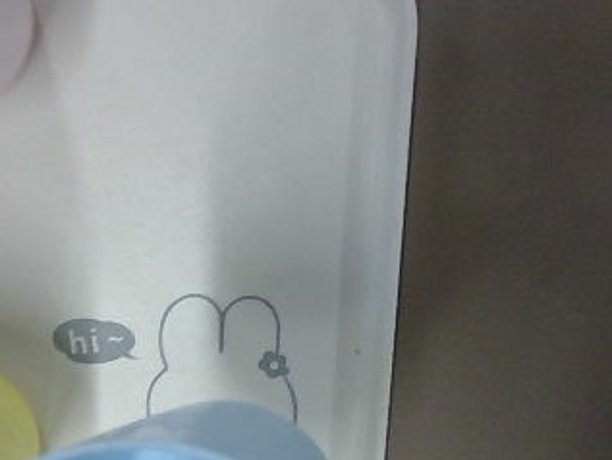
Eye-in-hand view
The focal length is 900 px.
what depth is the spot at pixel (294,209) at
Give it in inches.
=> 12
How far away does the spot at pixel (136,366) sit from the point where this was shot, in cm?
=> 31
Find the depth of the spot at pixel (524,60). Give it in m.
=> 0.30
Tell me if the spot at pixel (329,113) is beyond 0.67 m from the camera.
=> No.
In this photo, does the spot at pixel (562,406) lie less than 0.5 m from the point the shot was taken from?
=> Yes.
